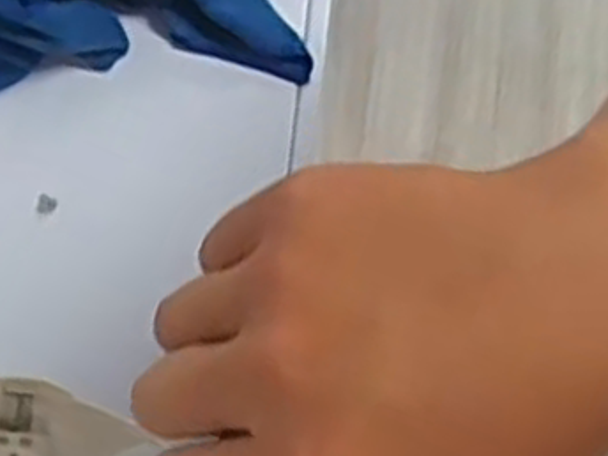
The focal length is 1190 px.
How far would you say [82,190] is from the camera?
59.3cm

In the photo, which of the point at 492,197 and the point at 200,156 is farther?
the point at 200,156

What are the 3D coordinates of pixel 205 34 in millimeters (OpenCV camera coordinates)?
(-49, -97, 595)

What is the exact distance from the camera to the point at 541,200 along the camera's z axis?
11.53 inches

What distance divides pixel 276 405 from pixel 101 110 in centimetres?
33.7

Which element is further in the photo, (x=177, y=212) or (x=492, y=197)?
(x=177, y=212)

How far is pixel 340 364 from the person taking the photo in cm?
27.8

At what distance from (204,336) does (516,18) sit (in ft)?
4.561

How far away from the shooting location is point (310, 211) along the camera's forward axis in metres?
0.295

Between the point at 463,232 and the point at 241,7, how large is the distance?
0.332 meters

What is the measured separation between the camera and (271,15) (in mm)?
598

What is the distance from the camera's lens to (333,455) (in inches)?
10.94

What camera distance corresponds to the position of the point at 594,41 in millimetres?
1633

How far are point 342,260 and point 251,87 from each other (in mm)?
328

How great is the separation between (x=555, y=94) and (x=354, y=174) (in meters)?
1.356

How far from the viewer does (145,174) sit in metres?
0.597

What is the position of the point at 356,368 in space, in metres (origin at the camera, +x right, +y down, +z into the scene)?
(0.011, 0.032, 0.277)

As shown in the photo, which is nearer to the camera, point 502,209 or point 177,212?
point 502,209

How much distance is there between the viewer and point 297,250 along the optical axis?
0.290m

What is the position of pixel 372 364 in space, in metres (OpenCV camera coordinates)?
(0.015, 0.031, 0.277)
